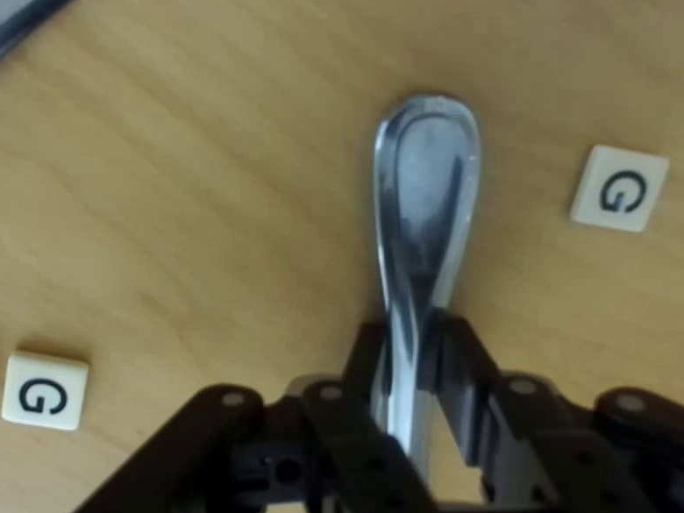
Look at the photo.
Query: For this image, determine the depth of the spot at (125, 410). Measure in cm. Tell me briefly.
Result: The scene depth at the spot at (125, 410) is 16.6 centimeters.
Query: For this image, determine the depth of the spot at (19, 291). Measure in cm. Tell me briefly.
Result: The scene depth at the spot at (19, 291) is 15.1 centimeters.
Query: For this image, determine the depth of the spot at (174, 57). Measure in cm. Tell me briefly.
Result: The scene depth at the spot at (174, 57) is 13.9 centimeters.
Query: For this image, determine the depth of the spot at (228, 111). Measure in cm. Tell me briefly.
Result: The scene depth at the spot at (228, 111) is 14.5 centimeters.
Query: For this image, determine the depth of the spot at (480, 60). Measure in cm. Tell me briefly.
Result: The scene depth at the spot at (480, 60) is 15.0 centimeters.
